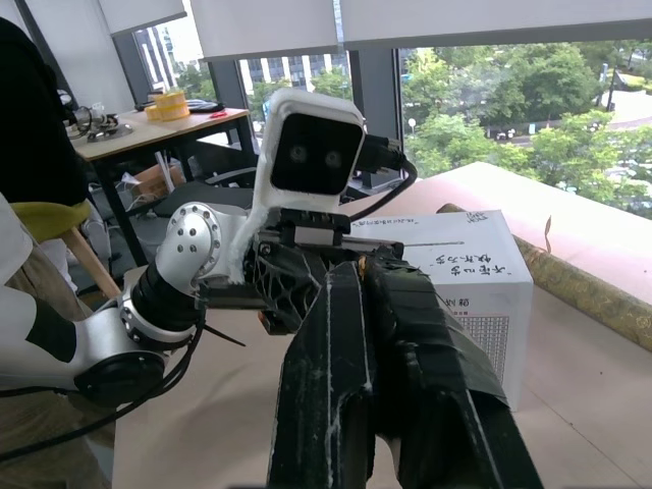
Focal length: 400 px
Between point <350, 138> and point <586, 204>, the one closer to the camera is point <350, 138>.
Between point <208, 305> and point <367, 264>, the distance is 11.3 cm.
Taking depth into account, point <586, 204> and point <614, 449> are 40.2 cm apart.
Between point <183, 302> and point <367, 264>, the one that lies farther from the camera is point <183, 302>.
